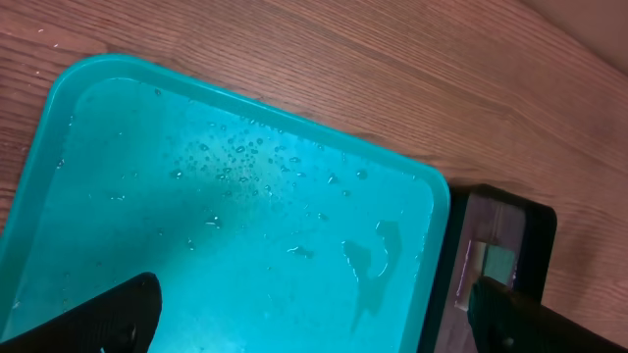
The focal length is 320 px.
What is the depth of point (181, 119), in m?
0.28
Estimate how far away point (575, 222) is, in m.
0.55
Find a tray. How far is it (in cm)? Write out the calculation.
Pixel: (188, 185)
Opposite edges: (16, 193), (445, 227)
Apparent span = √((445 - 16)² + (227 - 193)²) = 430 px
Physical span ≈ 41.2 cm
Depth = focal length × physical span / apparent span = 320 × 41.2 / 430 = 30.7 cm
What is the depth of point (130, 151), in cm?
26.2
